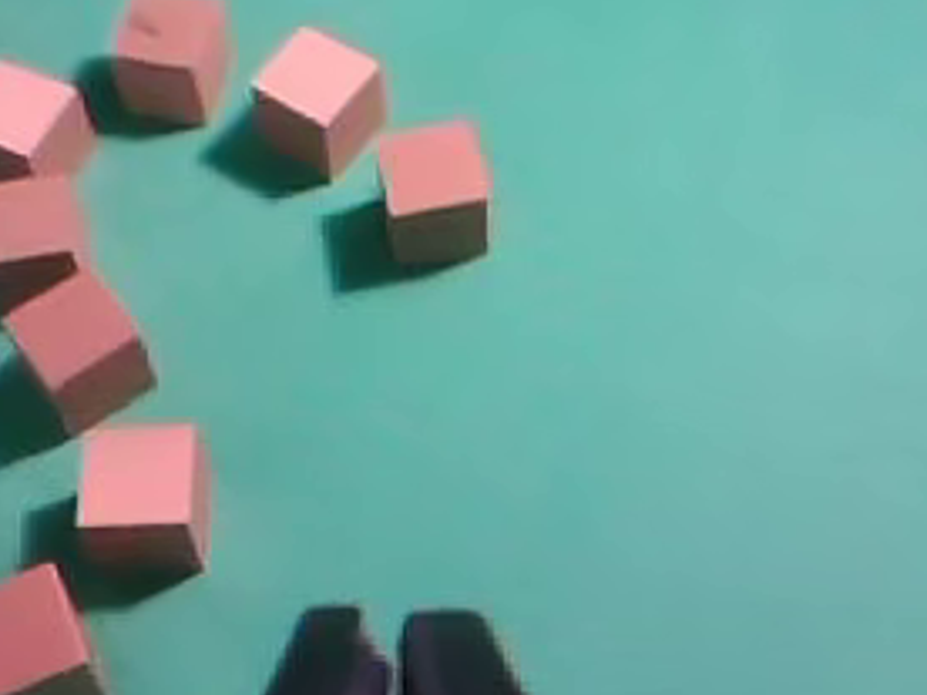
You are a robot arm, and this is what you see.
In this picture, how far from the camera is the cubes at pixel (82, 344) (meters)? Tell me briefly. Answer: From the lens, the cubes at pixel (82, 344) is about 0.47 meters away.
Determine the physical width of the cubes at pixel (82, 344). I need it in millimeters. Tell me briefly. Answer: For the cubes at pixel (82, 344), the width is 33 millimeters.
